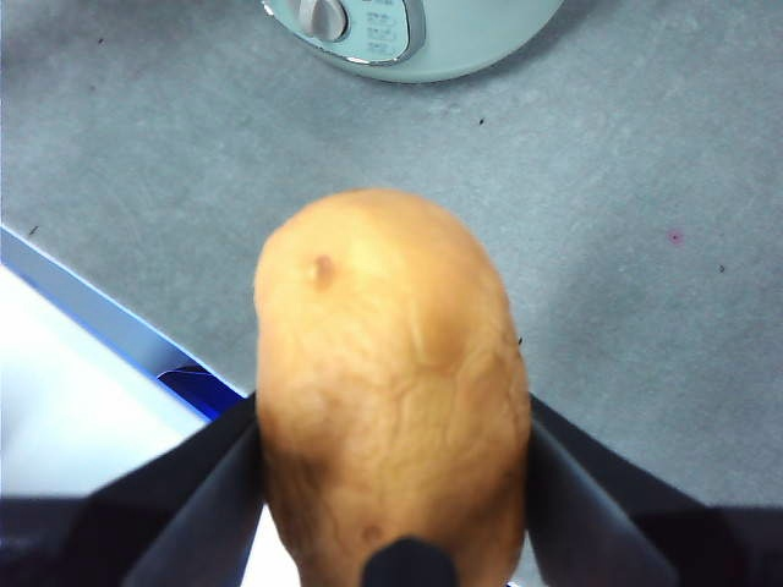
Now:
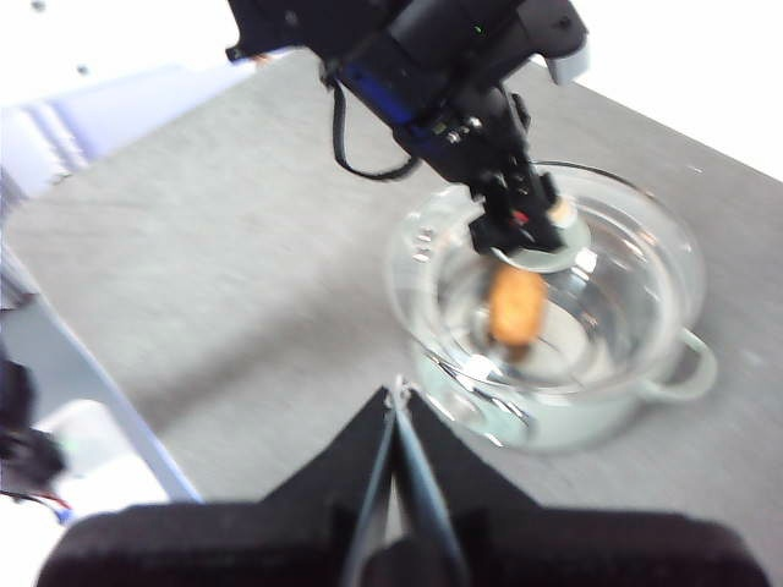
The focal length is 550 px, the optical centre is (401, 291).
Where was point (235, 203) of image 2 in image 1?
out of view
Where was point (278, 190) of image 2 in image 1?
out of view
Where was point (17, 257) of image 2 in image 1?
out of view
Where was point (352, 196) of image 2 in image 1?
out of view
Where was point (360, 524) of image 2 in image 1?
on the gripper
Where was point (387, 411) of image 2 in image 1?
on the gripper
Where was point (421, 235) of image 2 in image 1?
out of view
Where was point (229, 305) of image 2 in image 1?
out of view
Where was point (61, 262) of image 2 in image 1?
out of view
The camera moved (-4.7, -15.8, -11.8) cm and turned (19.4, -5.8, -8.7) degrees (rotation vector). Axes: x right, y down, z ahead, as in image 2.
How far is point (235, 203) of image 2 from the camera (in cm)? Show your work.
Match in image 1: out of view, so can't triangulate
Depth by eye ≈ 75.3 cm
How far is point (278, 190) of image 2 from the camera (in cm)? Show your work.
Match in image 1: out of view, so can't triangulate
Depth by eye ≈ 76.5 cm
